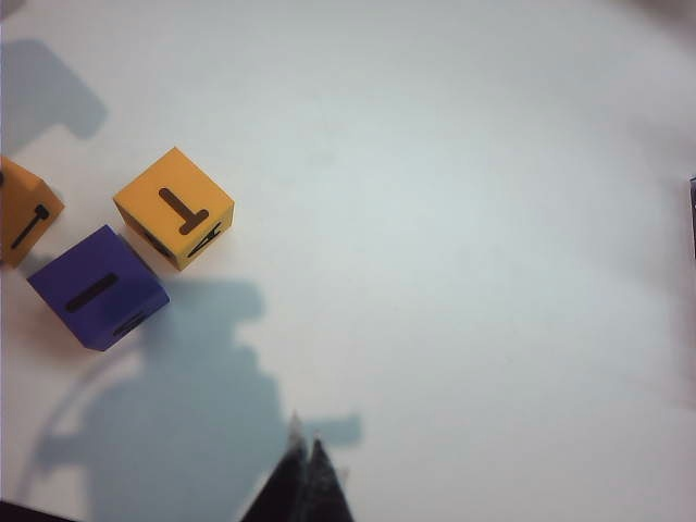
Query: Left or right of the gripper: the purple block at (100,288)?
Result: left
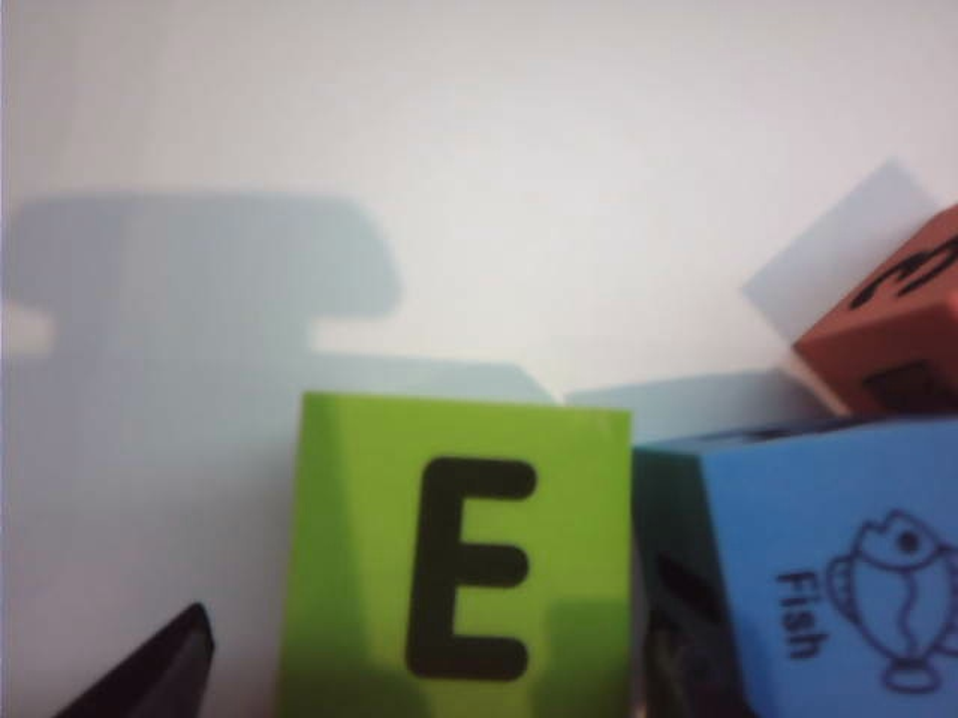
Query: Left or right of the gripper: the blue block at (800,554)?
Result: right
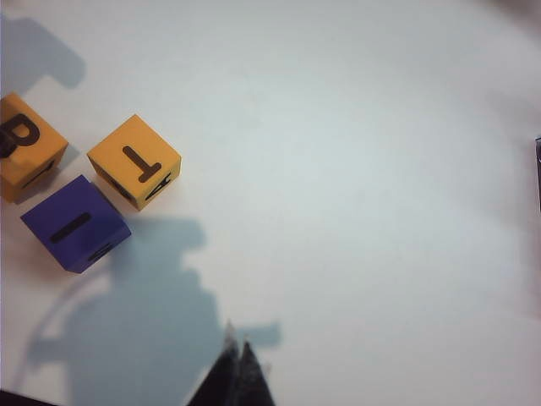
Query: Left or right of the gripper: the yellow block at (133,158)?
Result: left
